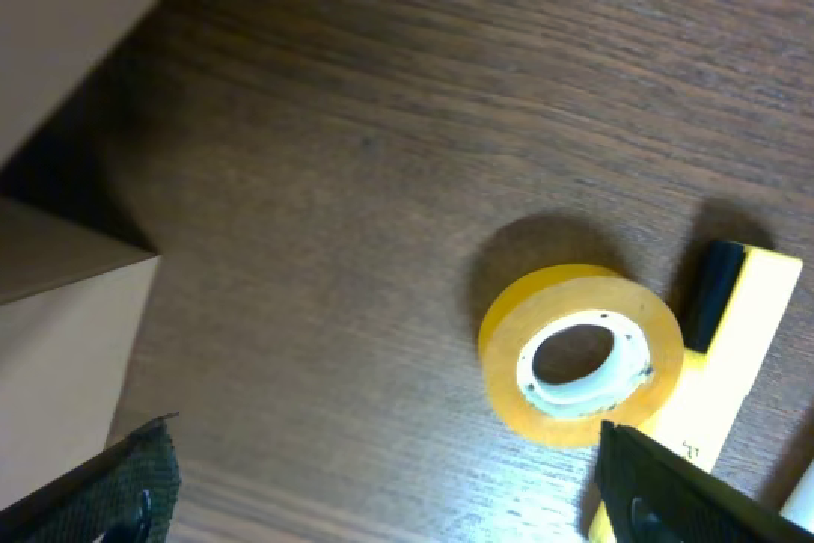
### fingertips to the yellow highlighter @ (746, 276) under 6 centimetres?
no

